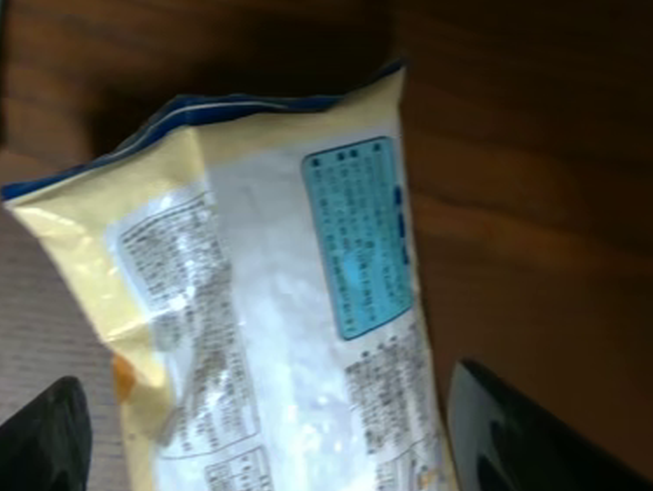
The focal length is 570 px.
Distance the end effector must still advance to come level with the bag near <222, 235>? 7.9 cm.
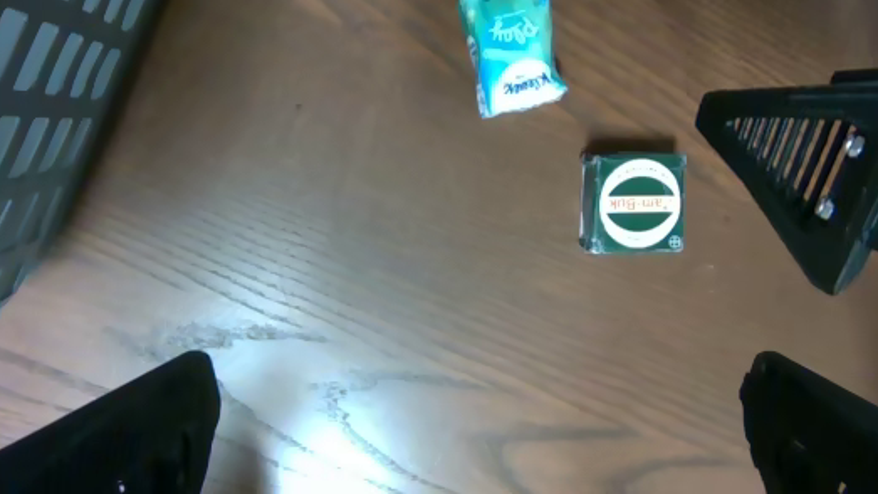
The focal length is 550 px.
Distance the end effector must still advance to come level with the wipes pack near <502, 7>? 25.9 cm.
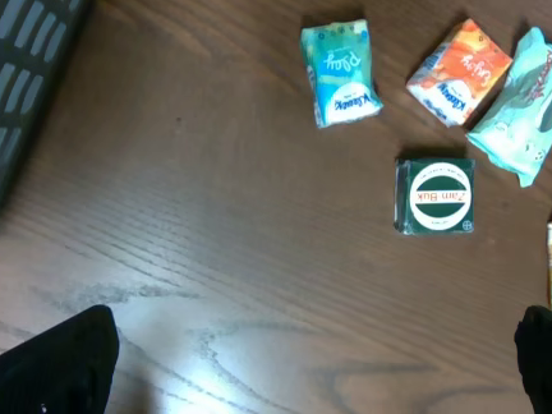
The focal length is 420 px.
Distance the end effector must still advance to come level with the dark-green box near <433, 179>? 23.7 cm.
